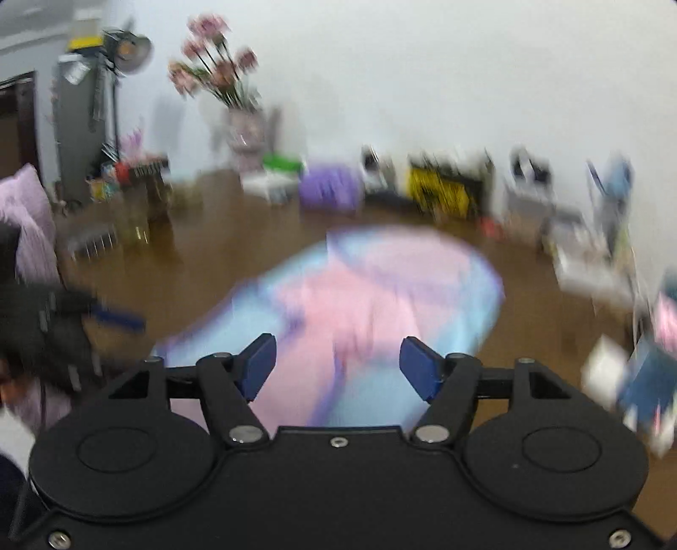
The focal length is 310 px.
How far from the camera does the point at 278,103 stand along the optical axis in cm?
103.0

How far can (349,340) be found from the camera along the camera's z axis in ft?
1.136

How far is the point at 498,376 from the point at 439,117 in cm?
80.4

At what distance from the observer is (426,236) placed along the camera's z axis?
2.088 feet

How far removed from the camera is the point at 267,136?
1.113 metres

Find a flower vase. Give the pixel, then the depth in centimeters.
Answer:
(245, 126), 96.3 centimeters

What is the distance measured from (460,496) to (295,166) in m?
0.967

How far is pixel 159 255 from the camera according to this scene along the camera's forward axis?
50.4 centimetres

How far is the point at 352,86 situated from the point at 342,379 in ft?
2.784

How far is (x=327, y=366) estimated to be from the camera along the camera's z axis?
12.20 inches

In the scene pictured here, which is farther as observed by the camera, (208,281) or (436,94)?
(436,94)

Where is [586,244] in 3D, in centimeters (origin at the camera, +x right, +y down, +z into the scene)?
(43.6, -3.6, 43.2)

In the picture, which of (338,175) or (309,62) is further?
(309,62)

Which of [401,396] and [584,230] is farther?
[584,230]

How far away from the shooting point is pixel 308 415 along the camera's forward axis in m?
0.254

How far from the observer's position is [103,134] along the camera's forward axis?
2.276 m

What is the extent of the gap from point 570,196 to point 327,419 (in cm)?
72.3

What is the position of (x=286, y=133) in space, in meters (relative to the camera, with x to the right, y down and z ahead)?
(-0.189, -0.472, 1.059)
